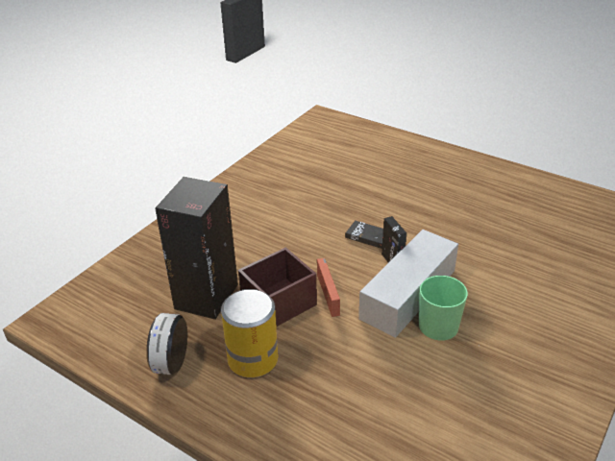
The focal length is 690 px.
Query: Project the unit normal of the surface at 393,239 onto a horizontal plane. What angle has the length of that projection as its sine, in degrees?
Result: approx. 90 degrees
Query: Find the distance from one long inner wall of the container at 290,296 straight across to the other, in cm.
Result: approx. 7 cm
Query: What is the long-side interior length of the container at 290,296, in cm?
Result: approx. 8 cm
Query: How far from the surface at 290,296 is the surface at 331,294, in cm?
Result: approx. 7 cm
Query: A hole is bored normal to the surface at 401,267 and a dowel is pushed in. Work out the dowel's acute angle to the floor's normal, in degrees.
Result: approx. 0 degrees
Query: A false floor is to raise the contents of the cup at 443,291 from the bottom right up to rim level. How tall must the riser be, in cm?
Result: approx. 7 cm
